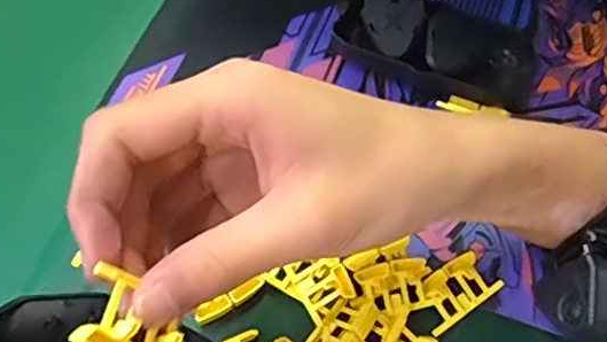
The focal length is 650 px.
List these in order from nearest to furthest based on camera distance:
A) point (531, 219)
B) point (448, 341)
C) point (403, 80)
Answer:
point (531, 219) < point (448, 341) < point (403, 80)

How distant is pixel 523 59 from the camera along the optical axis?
383 mm

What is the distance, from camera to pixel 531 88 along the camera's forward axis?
0.38 m

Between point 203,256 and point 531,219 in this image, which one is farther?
point 531,219

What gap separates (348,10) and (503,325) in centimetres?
19.5

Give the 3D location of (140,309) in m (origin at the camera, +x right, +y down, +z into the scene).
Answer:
(-0.050, 0.043, 0.208)

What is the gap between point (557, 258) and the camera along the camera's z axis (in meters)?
0.29

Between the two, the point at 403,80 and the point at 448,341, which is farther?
the point at 403,80

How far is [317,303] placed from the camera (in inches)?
12.56

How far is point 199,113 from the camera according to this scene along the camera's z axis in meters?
0.21

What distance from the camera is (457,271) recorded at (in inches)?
12.88

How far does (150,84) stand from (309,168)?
0.20 meters

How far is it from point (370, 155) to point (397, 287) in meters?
0.12

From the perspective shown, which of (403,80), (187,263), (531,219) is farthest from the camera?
(403,80)

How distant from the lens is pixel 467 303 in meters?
0.32

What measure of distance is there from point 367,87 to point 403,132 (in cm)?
15.3

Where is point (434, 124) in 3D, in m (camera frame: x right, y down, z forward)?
(0.051, -0.018, 0.246)

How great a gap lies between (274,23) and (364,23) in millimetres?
65

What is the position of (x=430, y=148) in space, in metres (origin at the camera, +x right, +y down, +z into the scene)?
(0.047, -0.008, 0.237)

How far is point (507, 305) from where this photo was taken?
327 millimetres

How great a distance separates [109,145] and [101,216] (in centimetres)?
2.2

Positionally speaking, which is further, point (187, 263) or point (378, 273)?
point (378, 273)

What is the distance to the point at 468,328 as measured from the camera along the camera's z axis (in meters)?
0.32
